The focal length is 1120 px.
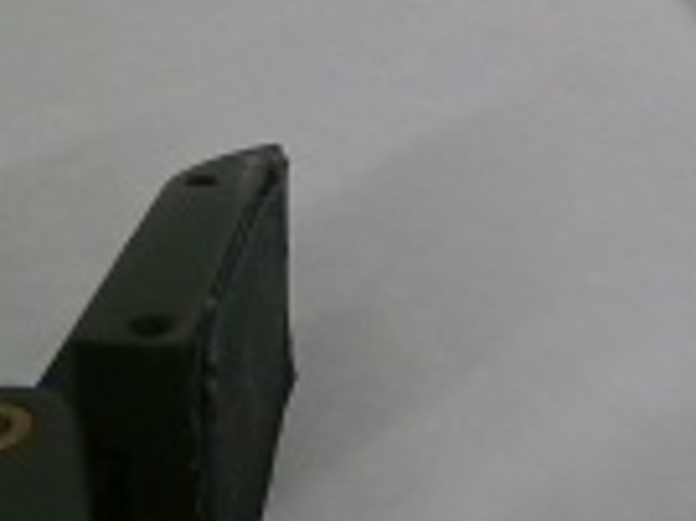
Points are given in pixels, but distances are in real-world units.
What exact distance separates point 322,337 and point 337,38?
4.5 cm

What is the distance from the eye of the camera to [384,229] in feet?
0.49

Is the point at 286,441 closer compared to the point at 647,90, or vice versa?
the point at 286,441

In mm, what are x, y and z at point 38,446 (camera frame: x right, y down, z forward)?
(-19, 12, 72)

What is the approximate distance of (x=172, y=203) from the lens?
0.314ft

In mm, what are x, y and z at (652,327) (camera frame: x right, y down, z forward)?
(43, 9, 155)

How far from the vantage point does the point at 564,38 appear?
0.556 feet

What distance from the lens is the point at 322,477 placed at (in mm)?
137

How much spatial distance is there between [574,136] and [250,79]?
4.8 centimetres

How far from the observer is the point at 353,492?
13.7cm

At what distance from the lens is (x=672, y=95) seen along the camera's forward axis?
6.70 inches

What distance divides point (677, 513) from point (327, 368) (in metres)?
0.05

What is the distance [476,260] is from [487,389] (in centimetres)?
1.8

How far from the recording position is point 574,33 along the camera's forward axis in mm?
170

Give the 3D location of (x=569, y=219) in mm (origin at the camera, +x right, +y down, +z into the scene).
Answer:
(32, -6, 158)

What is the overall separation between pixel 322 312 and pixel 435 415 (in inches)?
0.77

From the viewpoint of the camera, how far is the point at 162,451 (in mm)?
77

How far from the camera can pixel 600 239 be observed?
0.16 meters

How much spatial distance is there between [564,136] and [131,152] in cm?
6.2
